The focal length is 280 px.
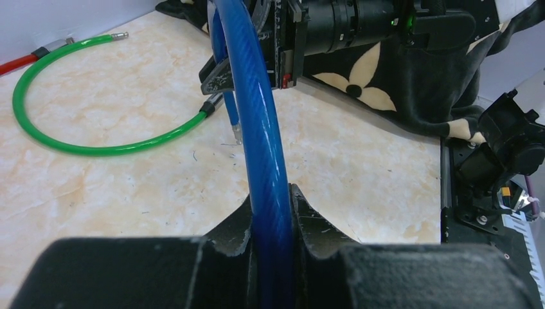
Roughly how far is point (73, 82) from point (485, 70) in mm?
831

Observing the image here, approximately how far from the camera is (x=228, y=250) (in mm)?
67

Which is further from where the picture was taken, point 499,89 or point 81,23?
point 499,89

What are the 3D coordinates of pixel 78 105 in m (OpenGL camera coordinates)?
(-0.307, 0.076, -0.425)

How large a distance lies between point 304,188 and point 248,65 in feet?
1.071

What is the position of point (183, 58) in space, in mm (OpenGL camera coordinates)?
(-188, 192, -556)

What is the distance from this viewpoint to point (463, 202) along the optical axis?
42.0 cm

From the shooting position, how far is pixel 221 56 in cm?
27.2

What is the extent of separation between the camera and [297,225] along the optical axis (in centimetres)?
9.0

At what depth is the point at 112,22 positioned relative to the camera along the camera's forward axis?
1.998 ft

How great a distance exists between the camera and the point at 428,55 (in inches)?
17.55

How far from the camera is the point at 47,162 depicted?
35.1 cm

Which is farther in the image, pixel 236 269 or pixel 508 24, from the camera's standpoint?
pixel 508 24

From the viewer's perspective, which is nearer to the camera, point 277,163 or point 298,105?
point 277,163

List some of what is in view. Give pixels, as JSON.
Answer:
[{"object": "cable", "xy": [257, 129]}]

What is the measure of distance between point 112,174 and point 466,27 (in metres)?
0.422

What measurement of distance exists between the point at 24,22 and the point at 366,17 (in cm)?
55.8

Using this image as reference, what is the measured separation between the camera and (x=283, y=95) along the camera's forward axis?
0.534 metres
